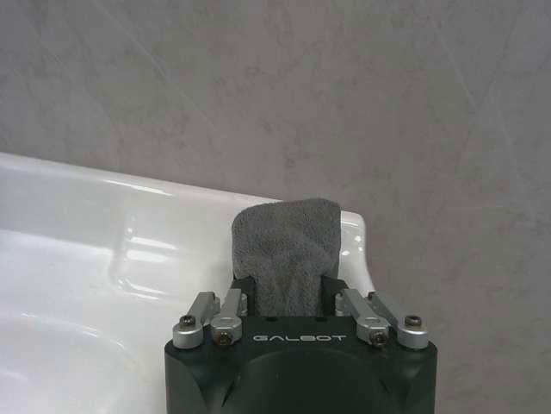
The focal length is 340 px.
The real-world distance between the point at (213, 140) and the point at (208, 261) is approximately 4.1 inches.
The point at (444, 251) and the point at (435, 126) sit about 4.8 inches from each other.
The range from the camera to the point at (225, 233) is 11.3 inches.
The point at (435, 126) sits 10.8 inches from the camera.
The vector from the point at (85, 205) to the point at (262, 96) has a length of 7.2 inches.
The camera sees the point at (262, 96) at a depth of 10.6 inches.
